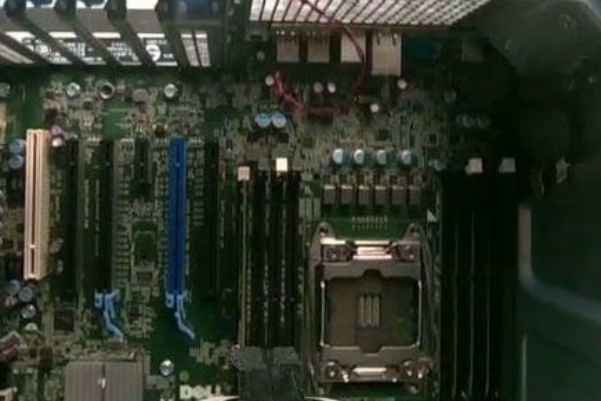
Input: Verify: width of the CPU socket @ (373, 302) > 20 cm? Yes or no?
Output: no
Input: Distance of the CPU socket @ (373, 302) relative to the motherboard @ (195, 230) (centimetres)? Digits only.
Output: 11.6
